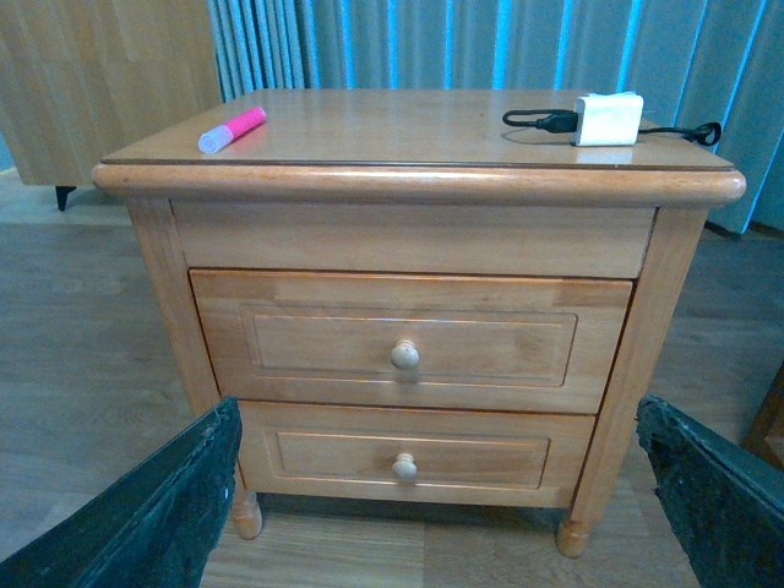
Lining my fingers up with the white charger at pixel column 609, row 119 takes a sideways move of 16 centimetres right.
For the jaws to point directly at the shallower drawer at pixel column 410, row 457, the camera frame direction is down.
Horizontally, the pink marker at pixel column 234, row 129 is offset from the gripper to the left.
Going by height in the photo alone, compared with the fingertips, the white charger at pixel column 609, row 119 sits higher.
